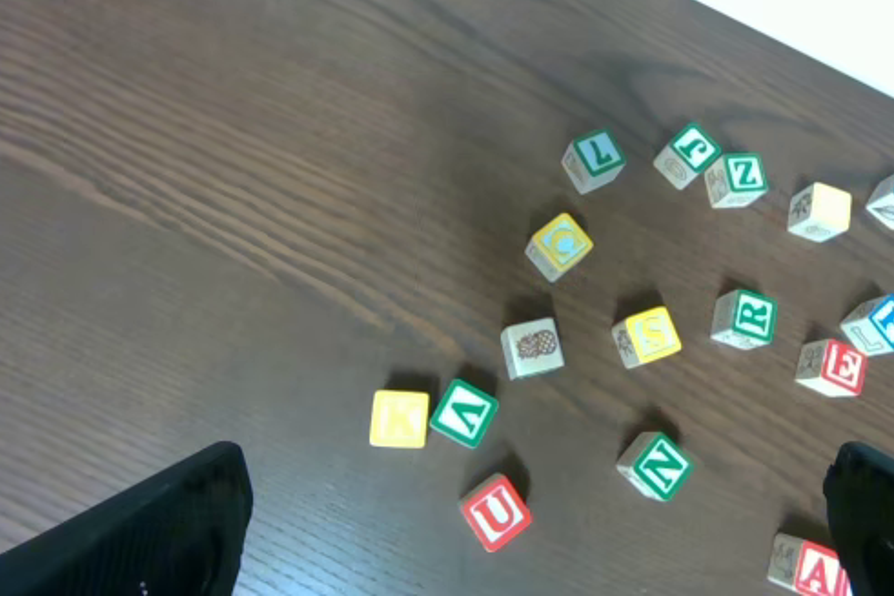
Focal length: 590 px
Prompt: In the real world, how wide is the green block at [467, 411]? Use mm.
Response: About 30mm, judging by the image.

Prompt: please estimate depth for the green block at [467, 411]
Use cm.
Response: Estimated at 34cm.

